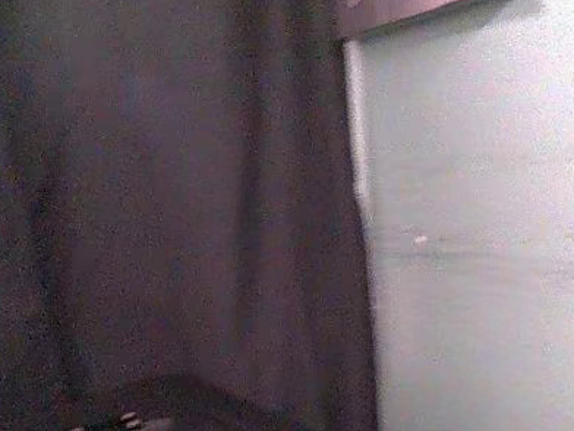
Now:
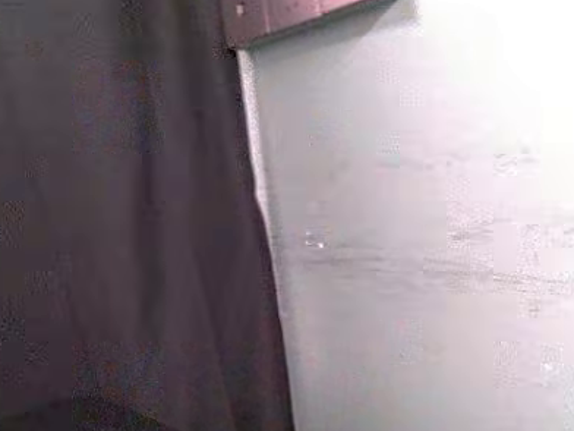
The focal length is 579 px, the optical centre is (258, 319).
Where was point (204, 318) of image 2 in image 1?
[297, 307]
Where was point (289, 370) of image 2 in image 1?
[378, 362]
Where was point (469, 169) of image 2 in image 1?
out of view
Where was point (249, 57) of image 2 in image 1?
[359, 49]
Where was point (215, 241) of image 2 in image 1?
[314, 231]
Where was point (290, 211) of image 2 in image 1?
[390, 204]
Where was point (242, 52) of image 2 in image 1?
[351, 43]
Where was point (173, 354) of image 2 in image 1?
[265, 340]
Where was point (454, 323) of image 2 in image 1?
[560, 323]
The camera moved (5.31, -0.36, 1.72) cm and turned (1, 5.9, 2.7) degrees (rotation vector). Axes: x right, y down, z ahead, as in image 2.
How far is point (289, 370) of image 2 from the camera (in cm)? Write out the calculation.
In image 1: (378, 362)
Lens distortion: small
Without the rotation = (378, 362) rotated by (-1, -5.9, -2.7) degrees = (319, 367)
Parallax in x = 319 - 289 = 30 px
Pixels from centre = 319 - 258 = 61 px
Depth = (focal length × move right - pixels from centre × move ahead) / parallax = (579 × 5.31 - 61 × 1.72) / 30 = (3074.49 - 104.92) / 30 = 2969.57 / 30 = 99.0 cm
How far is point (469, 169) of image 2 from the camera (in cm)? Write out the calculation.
In image 1: out of view, so can't triangulate
Depth ≈ 67.5 cm
